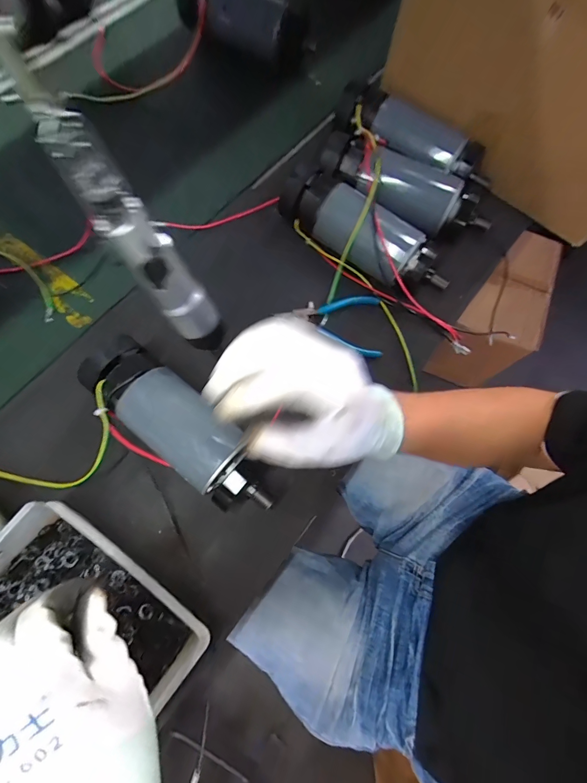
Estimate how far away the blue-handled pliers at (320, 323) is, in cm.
44.2
